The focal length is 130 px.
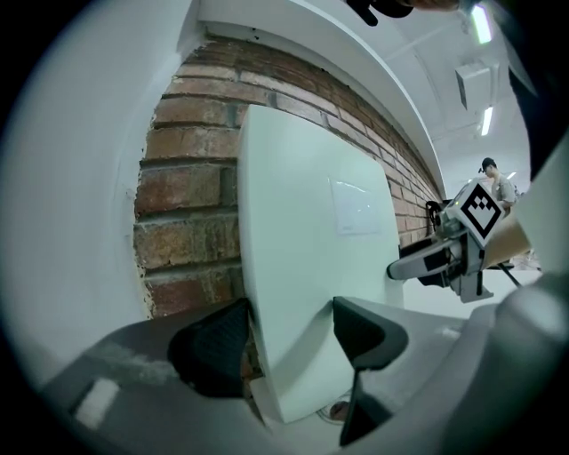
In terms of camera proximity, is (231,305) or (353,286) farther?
(353,286)

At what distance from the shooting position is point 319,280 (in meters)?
0.091

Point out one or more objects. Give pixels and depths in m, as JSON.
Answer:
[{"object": "box", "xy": [311, 266], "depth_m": 0.090}]

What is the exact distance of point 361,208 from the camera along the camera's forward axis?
11.8 cm

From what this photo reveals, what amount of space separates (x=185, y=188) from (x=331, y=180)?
148mm

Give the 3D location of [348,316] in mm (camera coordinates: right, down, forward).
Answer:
(35, 50, 67)

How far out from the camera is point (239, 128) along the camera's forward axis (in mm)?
150

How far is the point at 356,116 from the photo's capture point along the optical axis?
0.297 m

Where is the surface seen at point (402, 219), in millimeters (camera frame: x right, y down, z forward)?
(388, -38, 375)

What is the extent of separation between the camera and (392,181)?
0.358 metres

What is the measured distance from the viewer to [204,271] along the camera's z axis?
12.6 cm

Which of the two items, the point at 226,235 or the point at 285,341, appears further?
the point at 226,235

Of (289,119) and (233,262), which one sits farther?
(233,262)

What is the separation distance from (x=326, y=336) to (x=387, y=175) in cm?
45.5

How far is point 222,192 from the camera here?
139 mm

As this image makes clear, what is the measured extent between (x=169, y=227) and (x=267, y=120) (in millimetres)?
138

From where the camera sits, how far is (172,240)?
0.370 feet

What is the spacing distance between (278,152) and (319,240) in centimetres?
7.1
